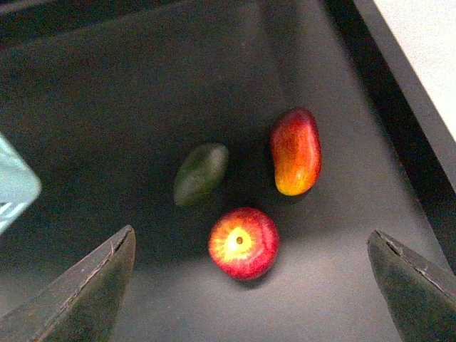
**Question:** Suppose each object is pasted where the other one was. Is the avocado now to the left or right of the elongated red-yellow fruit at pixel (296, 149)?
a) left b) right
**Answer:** b

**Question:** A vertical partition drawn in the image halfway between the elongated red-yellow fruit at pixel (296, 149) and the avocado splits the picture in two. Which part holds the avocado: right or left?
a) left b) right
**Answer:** a

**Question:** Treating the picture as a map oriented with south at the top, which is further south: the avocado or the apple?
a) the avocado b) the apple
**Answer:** a

